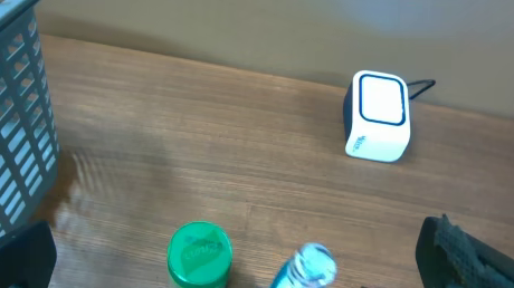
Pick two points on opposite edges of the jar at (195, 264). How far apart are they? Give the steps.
Actual span ~ 6.1 cm
Edge pixels: (168, 264), (230, 264)
Span in pixels = 230 - 168 = 62 px
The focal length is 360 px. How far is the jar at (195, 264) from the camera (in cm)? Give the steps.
Depth = focal length * actual span / span in pixels = 360 * 6.1 / 62 = 35.4 cm
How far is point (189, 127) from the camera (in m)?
0.584
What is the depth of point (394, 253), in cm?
47.1
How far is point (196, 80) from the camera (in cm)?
66.2
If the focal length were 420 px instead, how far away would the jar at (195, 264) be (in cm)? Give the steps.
Depth = focal length * actual span / span in pixels = 420 * 6.1 / 62 = 41.3 cm
